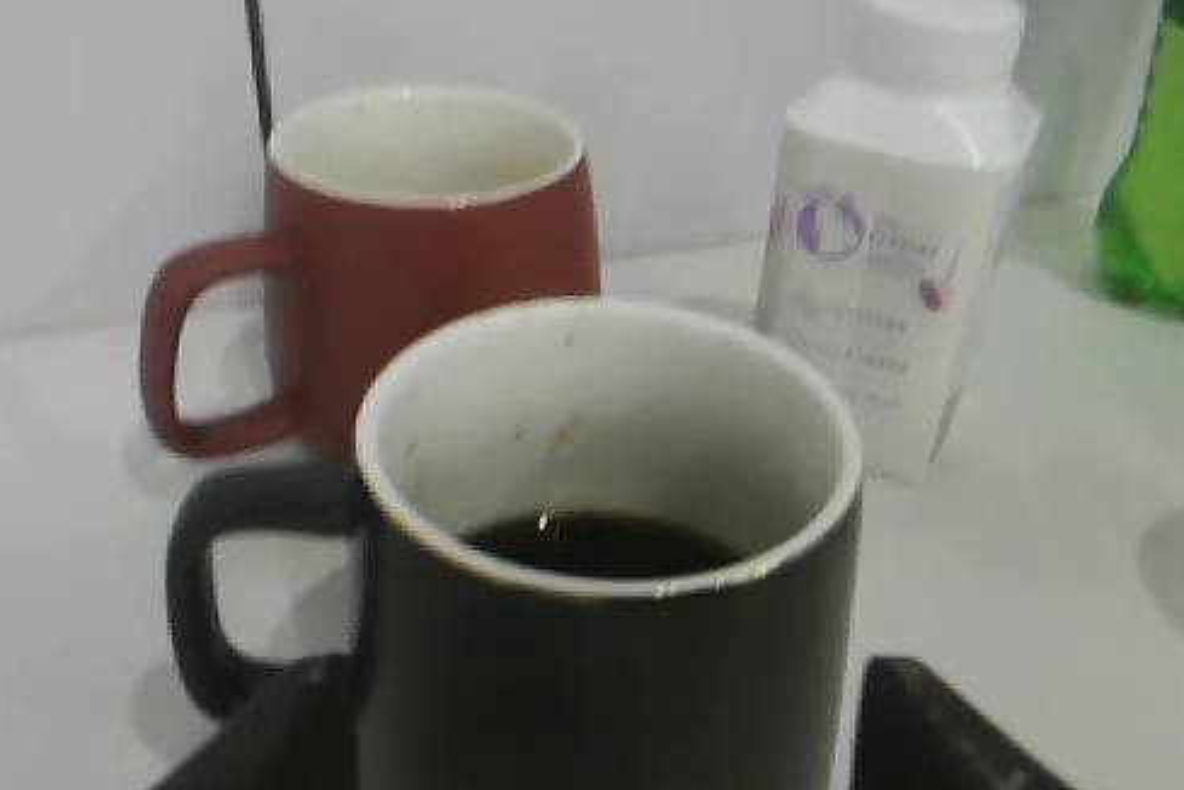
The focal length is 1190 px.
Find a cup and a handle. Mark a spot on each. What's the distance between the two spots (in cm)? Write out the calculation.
Cup: at (424, 207), depth ≈ 26.6 cm
Handle: at (194, 270), depth ≈ 27.4 cm
Difference in the image plane ≈ 5.5 cm
Depth difference = 27.4 − 26.6 = 0.8 cm
Straight-line distance = √(difference in the image plane² + depth difference²) = √(5.5² + 0.8²) = 5.6 cm
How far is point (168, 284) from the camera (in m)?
0.27
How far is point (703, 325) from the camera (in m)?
0.22
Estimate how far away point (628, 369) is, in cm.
22.9
